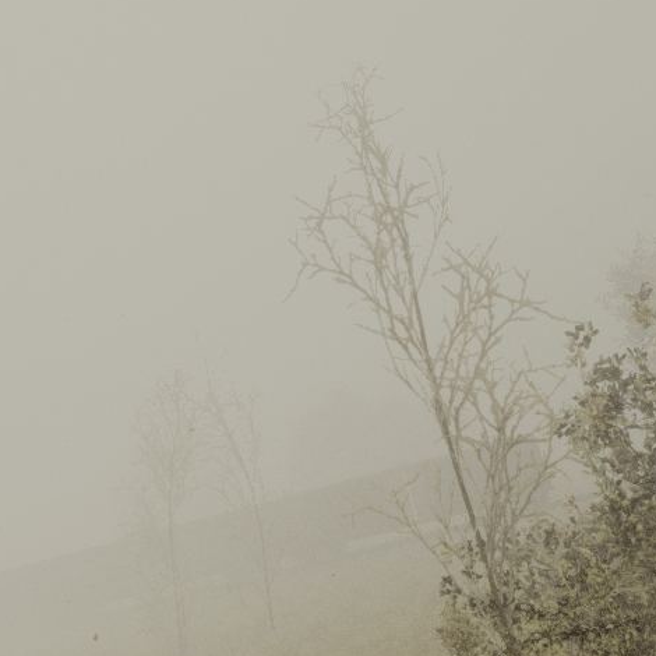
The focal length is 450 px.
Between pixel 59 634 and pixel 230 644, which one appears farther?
pixel 59 634

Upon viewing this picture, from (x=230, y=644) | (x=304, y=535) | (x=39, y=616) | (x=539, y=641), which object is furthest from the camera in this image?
(x=39, y=616)

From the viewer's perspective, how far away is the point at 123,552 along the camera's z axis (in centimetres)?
3315

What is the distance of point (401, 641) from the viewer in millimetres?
14095

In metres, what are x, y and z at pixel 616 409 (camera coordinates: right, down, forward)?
(4.76, 1.39, 7.06)

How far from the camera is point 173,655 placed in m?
19.3

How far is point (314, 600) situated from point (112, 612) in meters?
22.0

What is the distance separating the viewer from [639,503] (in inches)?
259

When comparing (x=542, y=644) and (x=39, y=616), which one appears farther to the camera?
(x=39, y=616)

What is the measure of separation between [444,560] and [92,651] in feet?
88.9

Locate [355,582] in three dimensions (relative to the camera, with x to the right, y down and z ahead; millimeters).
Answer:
(1523, 13624, 23259)

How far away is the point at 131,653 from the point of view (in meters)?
21.3

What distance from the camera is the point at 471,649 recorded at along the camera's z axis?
681 centimetres

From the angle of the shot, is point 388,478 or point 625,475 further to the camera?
point 388,478

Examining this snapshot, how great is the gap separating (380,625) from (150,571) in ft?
86.1

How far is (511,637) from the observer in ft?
21.3

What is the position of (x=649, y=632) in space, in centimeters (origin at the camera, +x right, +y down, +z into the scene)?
(548, 522, 716)

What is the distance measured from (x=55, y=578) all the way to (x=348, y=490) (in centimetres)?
2291

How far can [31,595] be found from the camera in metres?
33.8

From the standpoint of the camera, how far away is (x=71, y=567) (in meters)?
33.7

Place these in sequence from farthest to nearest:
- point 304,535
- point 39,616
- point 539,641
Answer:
1. point 39,616
2. point 304,535
3. point 539,641

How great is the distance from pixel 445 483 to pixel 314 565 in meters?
10.8

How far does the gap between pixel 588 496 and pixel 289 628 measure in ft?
73.0
